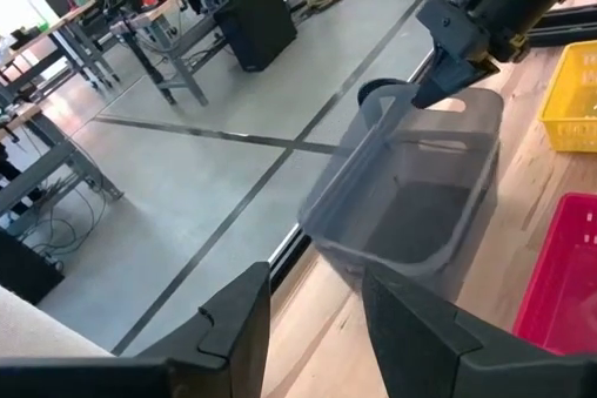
Measured at the fingertips, my distance to the red basket at <590, 307> is 32.9cm.
